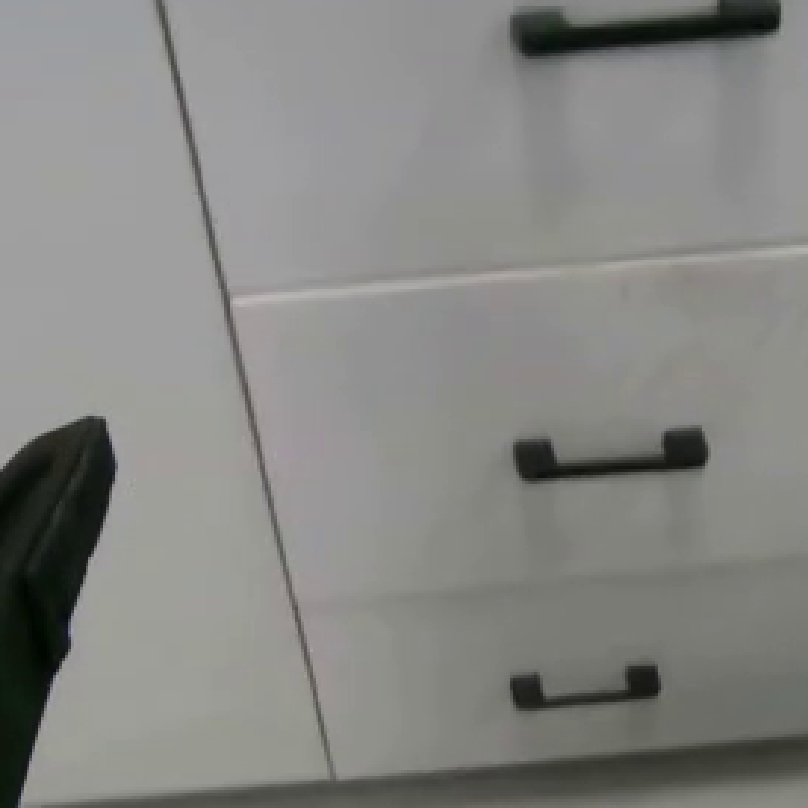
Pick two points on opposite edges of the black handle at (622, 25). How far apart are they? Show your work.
Real size ≈ 10.2 cm
Edge pixels: (511, 35), (779, 11)
Apparent size = √((779 − 511)² + (35 − 11)²) = 269 px
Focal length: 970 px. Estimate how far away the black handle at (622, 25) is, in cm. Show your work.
Distance from the camera = focal length × real size / apparent size = 970 × 10.2 / 269 = 36.8 cm
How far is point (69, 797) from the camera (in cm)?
66.3
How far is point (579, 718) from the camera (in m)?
0.665
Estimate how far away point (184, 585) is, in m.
0.546
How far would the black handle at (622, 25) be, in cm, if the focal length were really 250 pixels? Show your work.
Distance from the camera = focal length × real size / apparent size = 250 × 10.2 / 269 = 9.5 cm
